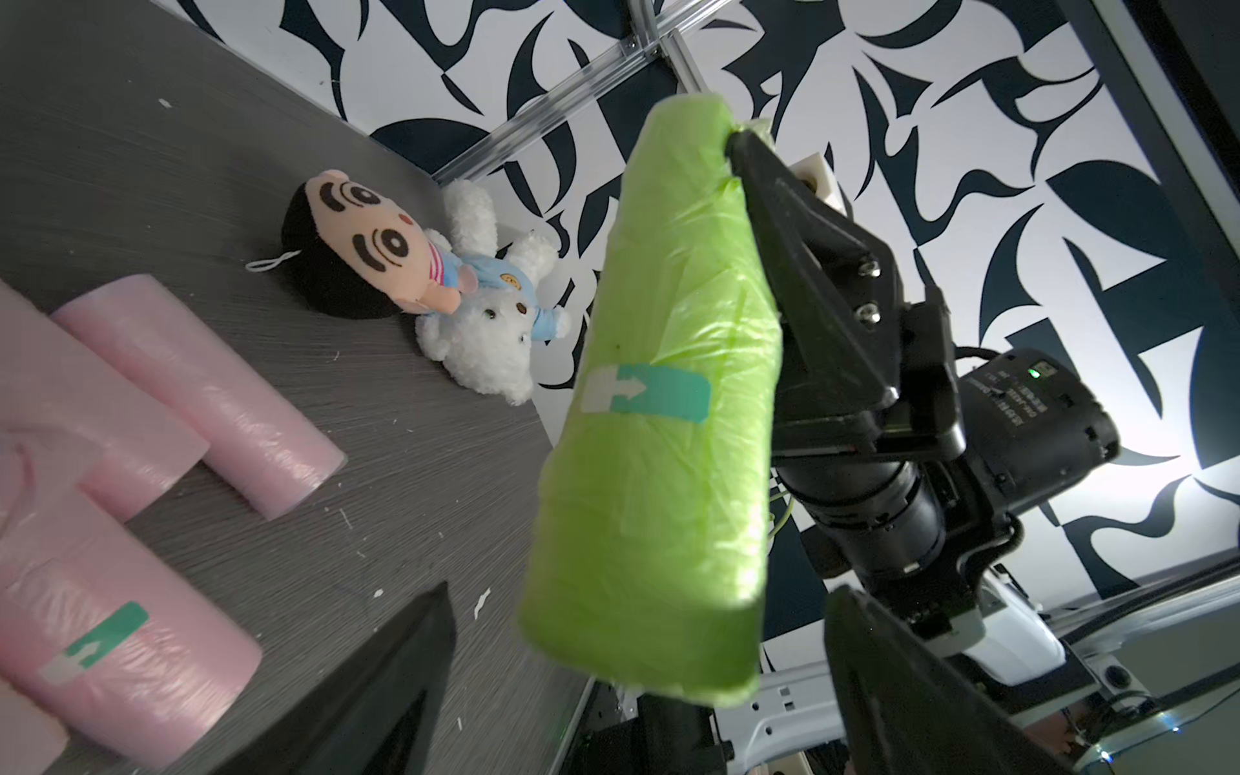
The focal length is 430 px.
| the outermost green roll at (648, 560) measured width | 4.5 centimeters |
| distance from the labelled pink roll at (273, 456) to the outermost green roll at (648, 560) | 27.4 centimeters |
| the outermost green roll at (648, 560) longest dimension | 13.2 centimeters |
| farther from lens, the labelled pink roll at (273, 456) or the outermost green roll at (648, 560) | the labelled pink roll |
